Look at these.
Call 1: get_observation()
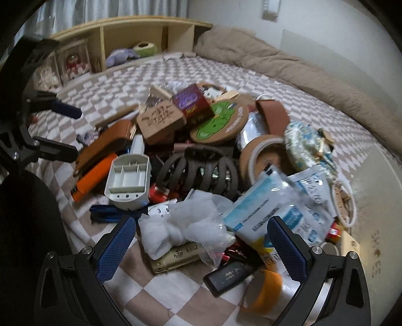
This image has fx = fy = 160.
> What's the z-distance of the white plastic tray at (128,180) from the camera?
0.145 m
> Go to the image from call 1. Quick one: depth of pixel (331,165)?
0.151 m
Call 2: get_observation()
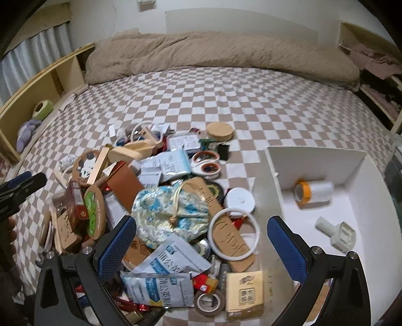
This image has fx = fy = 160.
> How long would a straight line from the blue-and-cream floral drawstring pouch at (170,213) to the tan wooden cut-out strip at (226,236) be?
0.083 m
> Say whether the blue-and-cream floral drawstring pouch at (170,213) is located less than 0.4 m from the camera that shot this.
yes
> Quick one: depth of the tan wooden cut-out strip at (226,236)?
0.200 m
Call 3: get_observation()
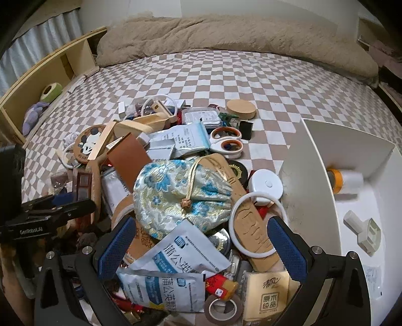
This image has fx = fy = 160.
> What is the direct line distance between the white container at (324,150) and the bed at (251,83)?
0.327 m
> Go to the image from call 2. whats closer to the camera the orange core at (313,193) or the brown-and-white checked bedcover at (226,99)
the orange core
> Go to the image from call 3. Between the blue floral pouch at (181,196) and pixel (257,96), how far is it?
0.329 m
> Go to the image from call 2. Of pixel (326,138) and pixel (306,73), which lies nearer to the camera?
pixel (326,138)
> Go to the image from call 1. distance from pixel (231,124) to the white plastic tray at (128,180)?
0.136 m
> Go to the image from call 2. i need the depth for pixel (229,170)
0.294 m
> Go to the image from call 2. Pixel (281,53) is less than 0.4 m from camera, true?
no
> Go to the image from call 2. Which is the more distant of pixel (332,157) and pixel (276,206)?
pixel (332,157)
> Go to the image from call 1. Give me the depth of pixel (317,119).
0.395 m
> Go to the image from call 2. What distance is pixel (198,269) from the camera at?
0.158 m
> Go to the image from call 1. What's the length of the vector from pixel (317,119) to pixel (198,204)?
0.519 m
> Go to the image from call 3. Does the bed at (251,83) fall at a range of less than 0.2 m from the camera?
no
